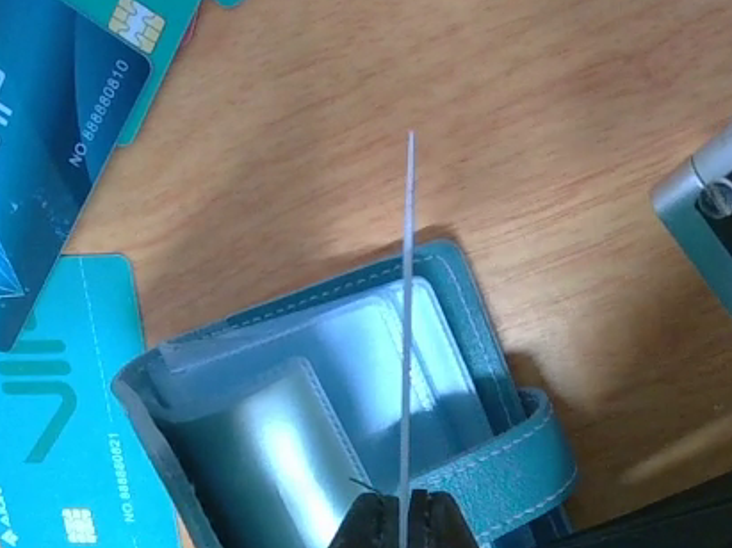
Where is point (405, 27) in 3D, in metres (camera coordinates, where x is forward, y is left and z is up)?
(0.146, -0.008, 0.051)

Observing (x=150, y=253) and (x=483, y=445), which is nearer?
(x=483, y=445)

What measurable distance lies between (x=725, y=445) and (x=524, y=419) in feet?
0.165

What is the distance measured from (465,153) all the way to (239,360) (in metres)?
0.066

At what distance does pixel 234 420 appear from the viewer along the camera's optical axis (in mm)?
138

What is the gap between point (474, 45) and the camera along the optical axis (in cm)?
14.5

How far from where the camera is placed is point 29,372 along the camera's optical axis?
0.596 ft

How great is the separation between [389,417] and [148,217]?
7.3 centimetres

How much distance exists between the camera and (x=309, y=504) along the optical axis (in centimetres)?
14.0

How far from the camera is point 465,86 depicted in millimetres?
147

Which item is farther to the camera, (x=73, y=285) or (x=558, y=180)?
(x=73, y=285)

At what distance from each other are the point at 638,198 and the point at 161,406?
111 millimetres

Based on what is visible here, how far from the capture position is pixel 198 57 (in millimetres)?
154

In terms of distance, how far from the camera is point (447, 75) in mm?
147

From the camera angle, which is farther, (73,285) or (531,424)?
(73,285)

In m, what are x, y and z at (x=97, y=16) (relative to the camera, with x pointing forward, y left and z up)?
(0.153, 0.058, 0.055)

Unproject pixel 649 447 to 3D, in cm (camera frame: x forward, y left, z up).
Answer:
(16.3, -6.8, -4.2)

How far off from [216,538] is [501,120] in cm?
10.6

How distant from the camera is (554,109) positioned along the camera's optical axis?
0.146 metres

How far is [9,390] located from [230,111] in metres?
0.095

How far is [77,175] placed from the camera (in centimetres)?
16.3
